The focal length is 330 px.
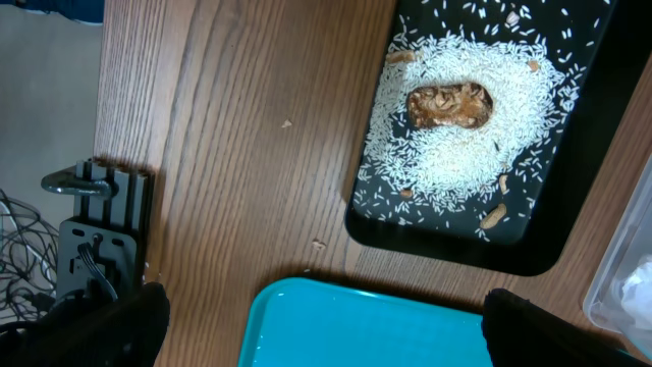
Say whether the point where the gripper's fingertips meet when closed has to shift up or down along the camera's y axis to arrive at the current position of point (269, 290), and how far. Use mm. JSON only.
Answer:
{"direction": "down", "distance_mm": 70}

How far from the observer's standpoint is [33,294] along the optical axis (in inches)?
46.54

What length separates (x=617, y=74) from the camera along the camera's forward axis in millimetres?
259

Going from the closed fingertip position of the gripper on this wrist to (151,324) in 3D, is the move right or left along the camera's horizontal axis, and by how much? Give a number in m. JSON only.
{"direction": "left", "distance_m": 0.046}

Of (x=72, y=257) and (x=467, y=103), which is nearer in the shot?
(x=467, y=103)

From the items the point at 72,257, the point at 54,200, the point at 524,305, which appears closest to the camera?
the point at 524,305

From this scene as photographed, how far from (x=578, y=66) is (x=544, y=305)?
0.229 m

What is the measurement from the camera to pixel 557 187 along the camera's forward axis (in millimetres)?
290

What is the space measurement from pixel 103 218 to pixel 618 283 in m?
0.483

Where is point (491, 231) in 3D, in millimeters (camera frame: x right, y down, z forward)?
(154, 44, 309)

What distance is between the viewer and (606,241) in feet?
1.021

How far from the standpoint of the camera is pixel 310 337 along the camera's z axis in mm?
347

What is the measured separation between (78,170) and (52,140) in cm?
99.5

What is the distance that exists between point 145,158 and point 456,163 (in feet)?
0.918

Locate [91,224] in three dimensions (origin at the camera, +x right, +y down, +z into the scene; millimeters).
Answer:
(-211, 36, 292)

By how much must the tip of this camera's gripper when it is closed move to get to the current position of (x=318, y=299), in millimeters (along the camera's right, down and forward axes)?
(-8, 82, 238)

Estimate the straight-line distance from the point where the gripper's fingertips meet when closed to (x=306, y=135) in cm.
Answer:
21.1

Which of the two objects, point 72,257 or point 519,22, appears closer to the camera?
point 519,22

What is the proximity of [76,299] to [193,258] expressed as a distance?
10.0 centimetres

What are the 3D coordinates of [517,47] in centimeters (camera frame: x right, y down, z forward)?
(15.3, -11.1, 26.4)

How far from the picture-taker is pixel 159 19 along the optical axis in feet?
0.876

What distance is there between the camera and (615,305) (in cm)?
31.7

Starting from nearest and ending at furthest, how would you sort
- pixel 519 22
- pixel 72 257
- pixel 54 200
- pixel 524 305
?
pixel 524 305 < pixel 519 22 < pixel 72 257 < pixel 54 200

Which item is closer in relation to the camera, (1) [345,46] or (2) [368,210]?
(1) [345,46]

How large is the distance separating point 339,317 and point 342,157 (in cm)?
16.6

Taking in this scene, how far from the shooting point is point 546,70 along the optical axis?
268mm

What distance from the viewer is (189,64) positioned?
0.906 feet
